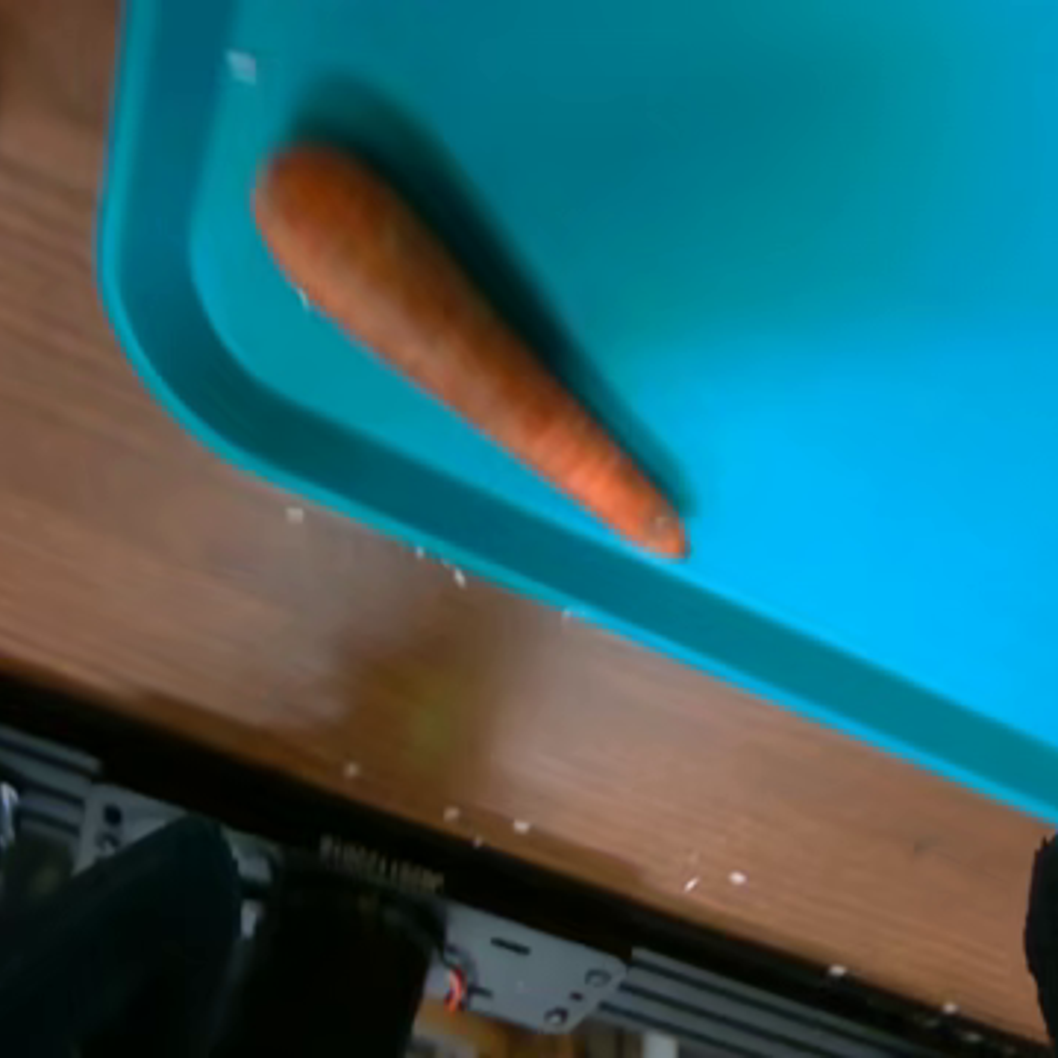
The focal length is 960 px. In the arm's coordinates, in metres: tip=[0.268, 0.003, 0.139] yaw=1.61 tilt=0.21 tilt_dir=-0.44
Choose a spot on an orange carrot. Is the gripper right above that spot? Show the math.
Orange carrot: at (360, 254)
Where the gripper would land: (700, 289)
Gap right in the picture ≈ -0.065 m
Gap up in the picture ≈ 0.016 m
Picture right, in the arm's axes = (cos(yaw), sin(yaw)) = (cos(1.61), sin(1.61)) = (-0.039, 0.999)
Picture up, in the arm's axes = (-sin(yaw), cos(yaw)) = (-0.999, -0.039)
Move = gap right · picture right + gap up · picture up = -0.065 · (-0.039, 0.999) + 0.016 · (-0.999, -0.039) = (-0.013, -0.066) m
Target = tip + move = (0.268, 0.003) + (-0.013, -0.066) = (0.255, -0.063) m
Distance to move = √((-0.013)² + (-0.066)²) = 0.067 m
Lined up (within 0.02 m)? 0.067 ≥ 0.02, so no
